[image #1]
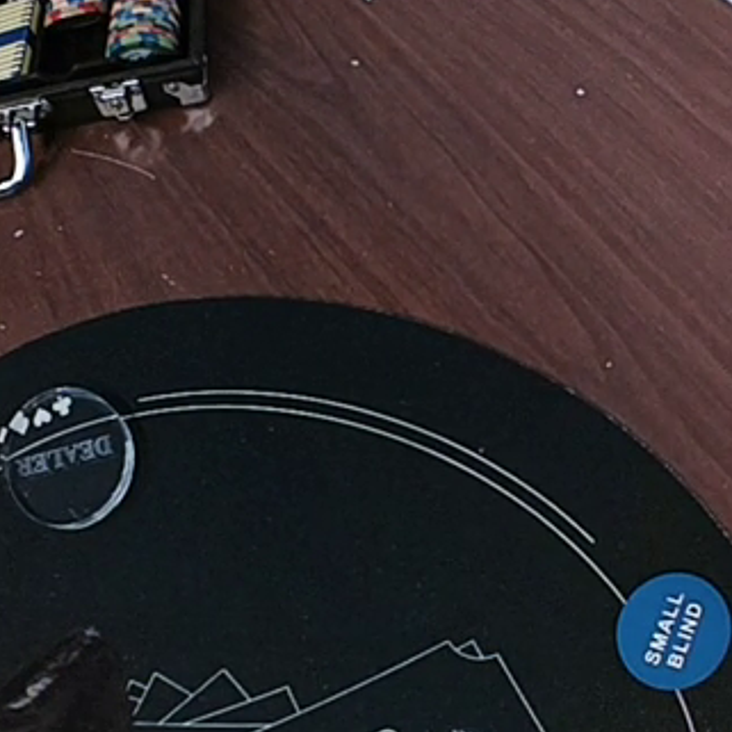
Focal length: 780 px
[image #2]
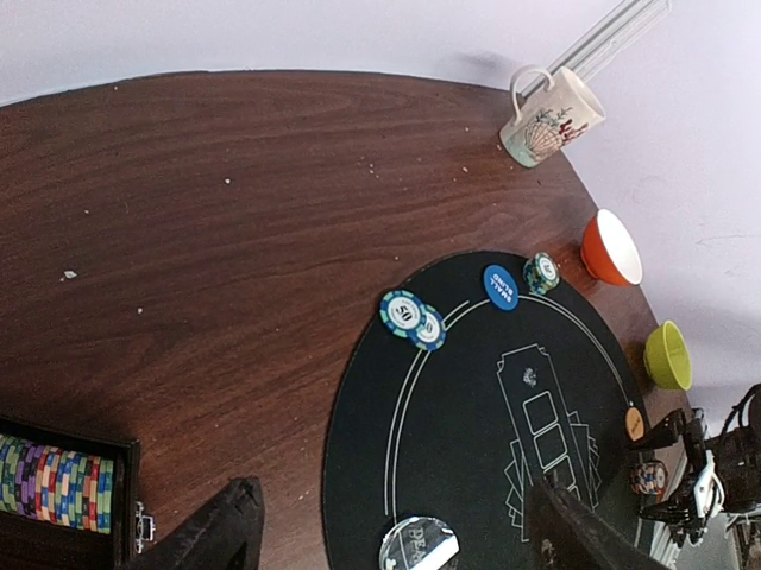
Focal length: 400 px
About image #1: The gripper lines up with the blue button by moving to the right.
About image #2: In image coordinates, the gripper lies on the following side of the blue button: left.
